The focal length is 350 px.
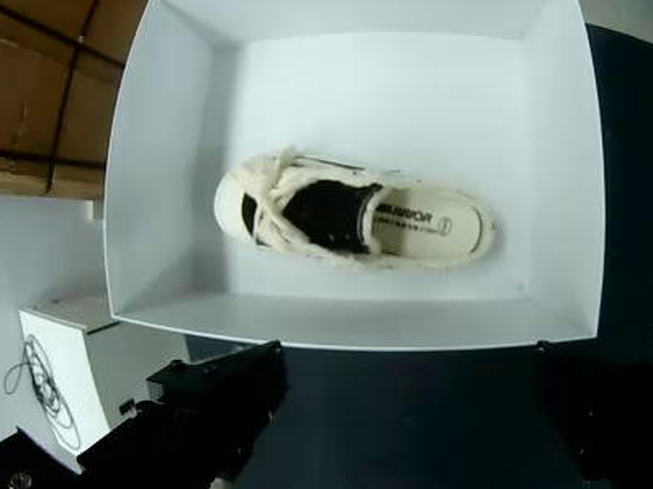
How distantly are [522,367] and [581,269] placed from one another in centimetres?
17.0

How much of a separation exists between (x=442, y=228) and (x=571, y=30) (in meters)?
0.208

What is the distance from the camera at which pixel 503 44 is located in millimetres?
298

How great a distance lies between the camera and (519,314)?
0.248 meters

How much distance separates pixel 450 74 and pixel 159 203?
32.8 cm

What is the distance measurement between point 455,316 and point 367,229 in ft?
0.336

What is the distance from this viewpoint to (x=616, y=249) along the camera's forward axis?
0.282 m

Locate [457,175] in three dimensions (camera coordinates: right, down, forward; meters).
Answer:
(0.128, -0.068, 0.319)

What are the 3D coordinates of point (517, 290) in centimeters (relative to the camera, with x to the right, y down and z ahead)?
(19.2, 4.9, 31.1)

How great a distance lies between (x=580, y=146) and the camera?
19.1 cm

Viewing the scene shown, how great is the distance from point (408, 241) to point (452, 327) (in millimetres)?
101

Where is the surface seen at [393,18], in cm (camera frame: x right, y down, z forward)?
(5.7, -23.3, 29.8)

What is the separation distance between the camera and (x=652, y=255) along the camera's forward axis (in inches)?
10.61

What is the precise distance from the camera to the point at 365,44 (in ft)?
1.088

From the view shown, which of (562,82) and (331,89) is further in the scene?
(331,89)

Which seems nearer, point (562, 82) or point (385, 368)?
point (562, 82)

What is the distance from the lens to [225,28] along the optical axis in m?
0.325

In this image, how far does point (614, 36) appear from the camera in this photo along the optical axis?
26.1 cm

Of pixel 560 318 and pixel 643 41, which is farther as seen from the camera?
pixel 643 41

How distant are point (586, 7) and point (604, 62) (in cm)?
116.6

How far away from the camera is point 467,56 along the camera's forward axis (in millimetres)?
308
